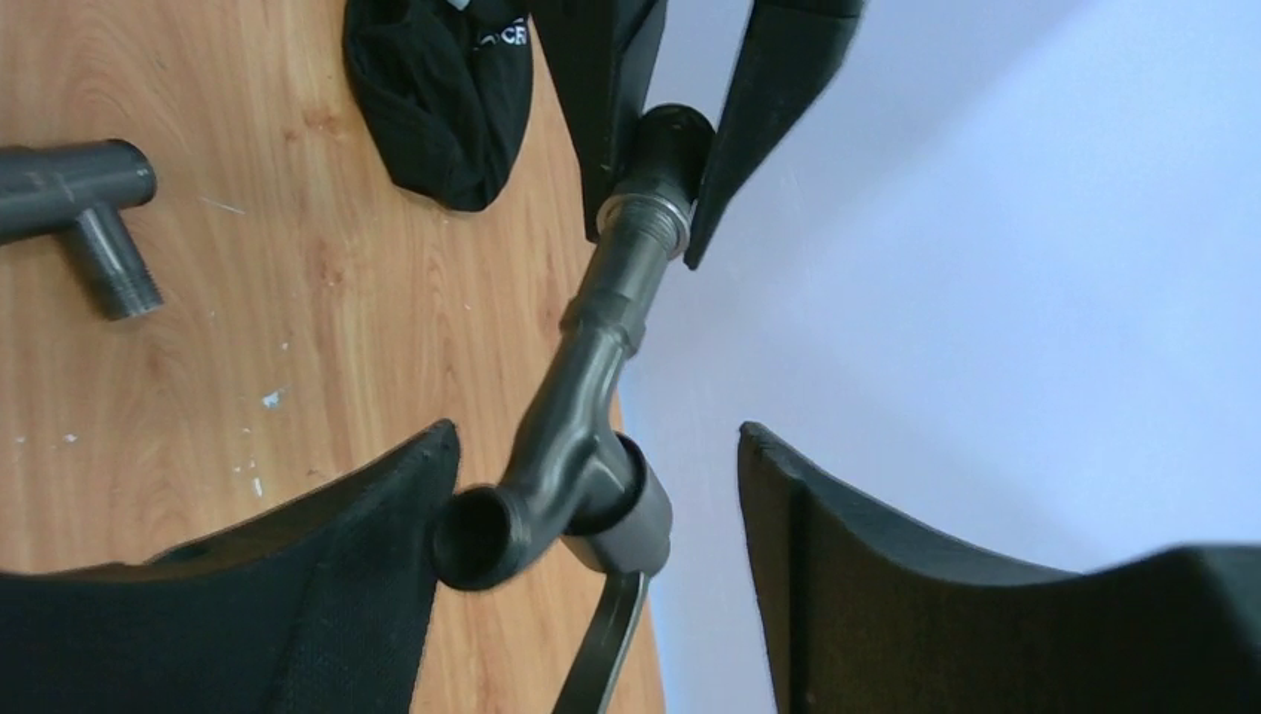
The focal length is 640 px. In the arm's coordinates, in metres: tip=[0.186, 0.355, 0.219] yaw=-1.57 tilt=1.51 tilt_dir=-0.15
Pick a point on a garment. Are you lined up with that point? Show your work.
Garment: at (439, 63)
Spot straight below the gripper: (38, 524)
Gap right in the picture ≈ 0.082 m
Gap up in the picture ≈ 0.340 m
Picture right, in the arm's axes = (cos(yaw), sin(yaw)) = (cos(-1.57), sin(-1.57)) = (0.001, -1.000)
Picture up, in the arm's axes = (-sin(yaw), cos(yaw)) = (1.000, 0.001)
Move = gap right · picture right + gap up · picture up = 0.082 · (0.001, -1.000) + 0.340 · (1.000, 0.001) = (0.340, -0.082) m
New position = tip + move = (0.186, 0.355) + (0.340, -0.082) = (0.526, 0.273) m
Length of the move = √(0.340² + (-0.082)²) = 0.350 m
Lined up (within 0.02 m)? 0.350 ≥ 0.02, so no
